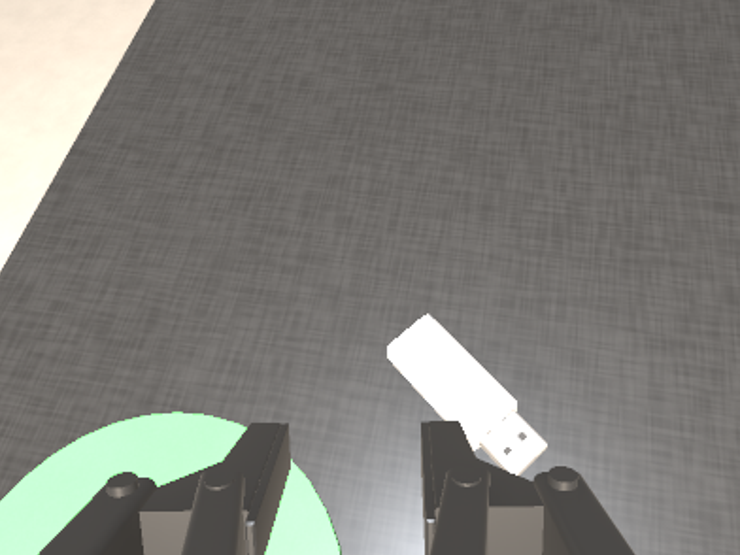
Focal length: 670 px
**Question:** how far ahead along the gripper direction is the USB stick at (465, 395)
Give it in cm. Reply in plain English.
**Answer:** Along the tool axis, the USB stick at (465, 395) sits beyond the tool tip by 4 centimetres.

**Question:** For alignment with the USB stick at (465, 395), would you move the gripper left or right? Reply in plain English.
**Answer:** Compared with the jaws, the USB stick at (465, 395) is off to the right.

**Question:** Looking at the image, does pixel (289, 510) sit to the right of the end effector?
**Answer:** no

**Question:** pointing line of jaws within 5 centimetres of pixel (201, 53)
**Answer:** no

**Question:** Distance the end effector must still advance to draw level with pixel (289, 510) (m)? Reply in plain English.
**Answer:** Depth-wise, along the approach, pixel (289, 510) lies in front of the fingers by 0.03 metres.

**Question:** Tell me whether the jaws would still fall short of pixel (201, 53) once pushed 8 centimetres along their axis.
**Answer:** yes

